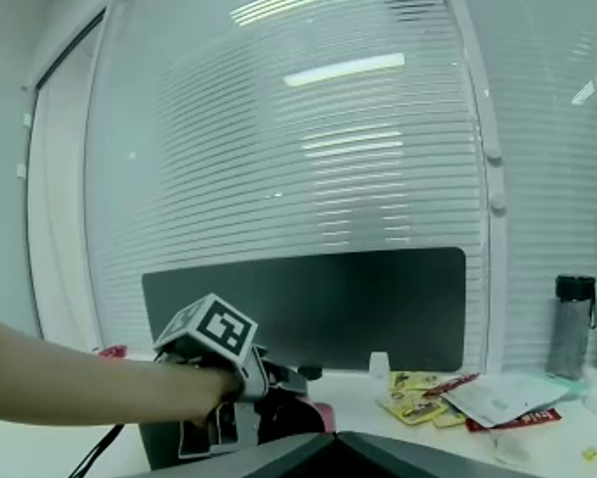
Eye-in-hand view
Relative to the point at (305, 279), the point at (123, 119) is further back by 12.8 inches.
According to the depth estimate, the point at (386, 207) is 19.9 inches from the camera.
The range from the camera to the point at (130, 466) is 10.1 inches.
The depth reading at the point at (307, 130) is 22.8 inches.
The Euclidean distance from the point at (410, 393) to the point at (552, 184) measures 18.8 inches.
